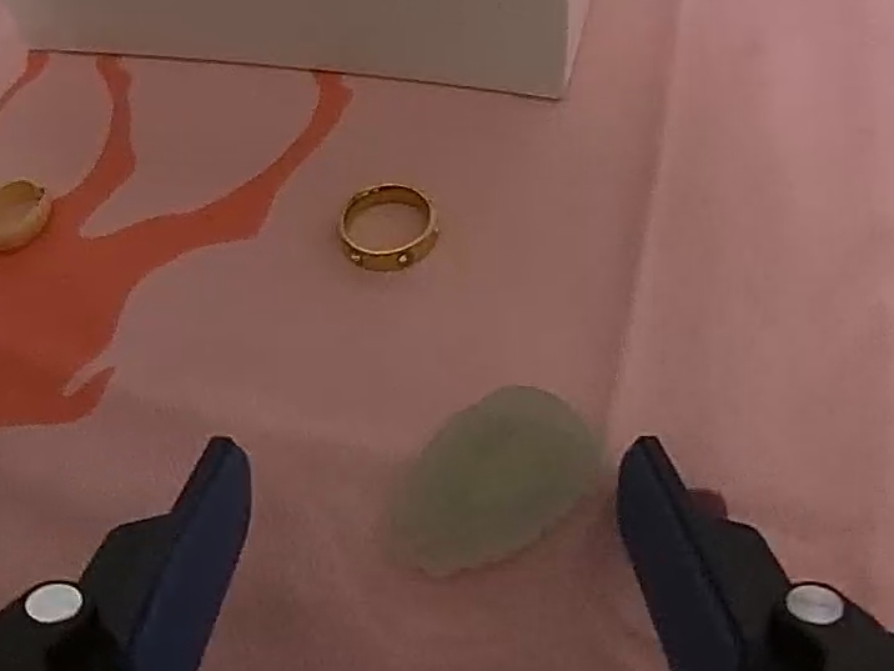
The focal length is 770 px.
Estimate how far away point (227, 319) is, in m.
0.154
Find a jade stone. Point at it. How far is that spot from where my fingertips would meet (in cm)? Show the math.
Where the fingertips would meet: pixel (437, 475), depth ≈ 12.9 cm
Jade stone: pixel (502, 479), depth ≈ 12.7 cm
Ahead = object depth − fingertip depth = 12.7 − 12.9 = -0.2 cm
Right of the fingertips ≈ 1.1 cm
Down from the fingertips ≈ 0.0 cm
Total distance = √(ahead² + right² + down²) = √((-0.2)² + 1.1² + 0.0²) = 1.1 cm
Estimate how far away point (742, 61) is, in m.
0.193
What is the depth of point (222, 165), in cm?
18.4
